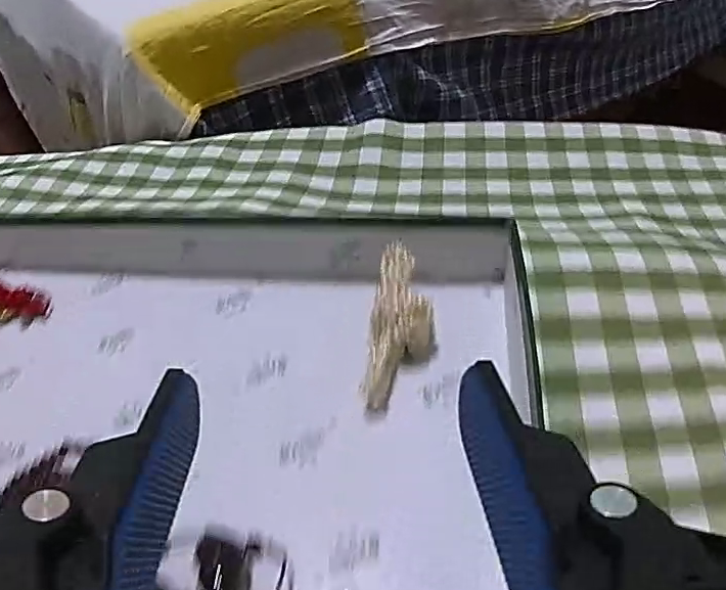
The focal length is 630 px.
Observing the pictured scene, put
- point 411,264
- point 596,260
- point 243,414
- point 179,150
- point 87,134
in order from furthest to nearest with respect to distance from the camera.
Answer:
point 87,134 → point 179,150 → point 596,260 → point 411,264 → point 243,414

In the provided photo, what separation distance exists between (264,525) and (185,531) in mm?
29

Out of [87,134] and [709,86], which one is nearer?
[87,134]

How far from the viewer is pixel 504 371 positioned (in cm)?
25.2

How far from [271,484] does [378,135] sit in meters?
0.286

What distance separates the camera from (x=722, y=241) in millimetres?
331

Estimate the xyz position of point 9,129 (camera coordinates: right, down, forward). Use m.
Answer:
(-1.137, -0.513, 1.735)

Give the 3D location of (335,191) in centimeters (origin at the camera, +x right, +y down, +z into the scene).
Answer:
(-1.8, -6.7, 40.4)

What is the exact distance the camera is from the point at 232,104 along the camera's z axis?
1.716ft

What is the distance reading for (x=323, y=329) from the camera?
10.92 inches

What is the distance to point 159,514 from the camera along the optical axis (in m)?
0.089

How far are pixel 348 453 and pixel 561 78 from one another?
704mm

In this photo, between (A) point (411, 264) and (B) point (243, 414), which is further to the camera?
(A) point (411, 264)

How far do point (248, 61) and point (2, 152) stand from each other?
1483mm

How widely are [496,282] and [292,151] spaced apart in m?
0.210

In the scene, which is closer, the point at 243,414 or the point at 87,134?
the point at 243,414

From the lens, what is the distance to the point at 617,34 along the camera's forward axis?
2.625 feet

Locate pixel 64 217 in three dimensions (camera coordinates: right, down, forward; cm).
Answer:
(-15.8, -3.9, 30.4)

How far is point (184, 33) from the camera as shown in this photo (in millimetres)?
473

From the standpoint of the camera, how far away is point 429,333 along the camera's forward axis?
0.270m

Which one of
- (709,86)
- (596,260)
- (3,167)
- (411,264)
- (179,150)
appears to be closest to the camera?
(411,264)

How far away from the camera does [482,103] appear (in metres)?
0.708

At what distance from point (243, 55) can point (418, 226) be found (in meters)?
0.316
